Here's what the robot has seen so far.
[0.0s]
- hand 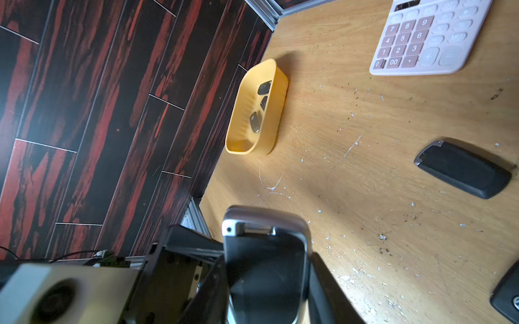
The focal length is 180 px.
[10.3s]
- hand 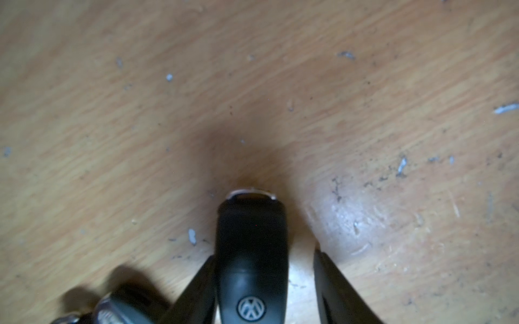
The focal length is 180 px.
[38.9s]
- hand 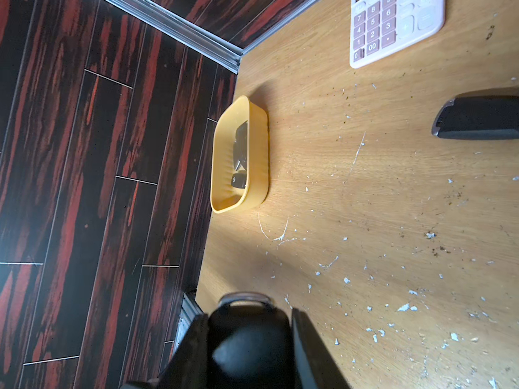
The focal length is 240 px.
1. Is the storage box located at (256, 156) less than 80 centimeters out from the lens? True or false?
true
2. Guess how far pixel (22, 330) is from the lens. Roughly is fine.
Pixel (22, 330) has a depth from the camera of 53 centimeters.
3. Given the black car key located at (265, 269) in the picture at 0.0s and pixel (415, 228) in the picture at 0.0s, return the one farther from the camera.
Between pixel (415, 228) in the picture at 0.0s and the black car key located at (265, 269) in the picture at 0.0s, the one that lies farther from the camera is pixel (415, 228) in the picture at 0.0s.
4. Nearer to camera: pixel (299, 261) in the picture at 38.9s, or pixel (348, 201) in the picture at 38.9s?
Depth-wise, of pixel (299, 261) in the picture at 38.9s and pixel (348, 201) in the picture at 38.9s, the nearer is pixel (348, 201) in the picture at 38.9s.
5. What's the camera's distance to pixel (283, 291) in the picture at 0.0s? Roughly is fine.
The camera is separated from pixel (283, 291) in the picture at 0.0s by 8 centimeters.
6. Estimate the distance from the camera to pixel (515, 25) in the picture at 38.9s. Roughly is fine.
The range from the camera to pixel (515, 25) in the picture at 38.9s is 25 centimeters.
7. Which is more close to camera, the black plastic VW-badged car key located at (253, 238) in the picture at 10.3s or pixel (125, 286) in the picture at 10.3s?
Of pixel (125, 286) in the picture at 10.3s and the black plastic VW-badged car key located at (253, 238) in the picture at 10.3s, the one nearer the lens is the black plastic VW-badged car key located at (253, 238) in the picture at 10.3s.
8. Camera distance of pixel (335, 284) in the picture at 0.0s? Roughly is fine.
The distance between the camera and pixel (335, 284) in the picture at 0.0s comes out to 6 centimeters.
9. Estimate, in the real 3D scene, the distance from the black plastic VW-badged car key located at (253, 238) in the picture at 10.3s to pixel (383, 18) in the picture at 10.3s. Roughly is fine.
As the crow flies, the black plastic VW-badged car key located at (253, 238) in the picture at 10.3s to pixel (383, 18) in the picture at 10.3s is 10 centimeters.
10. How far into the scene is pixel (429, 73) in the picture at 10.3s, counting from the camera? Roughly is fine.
From the lens, pixel (429, 73) in the picture at 10.3s is about 8 centimeters away.
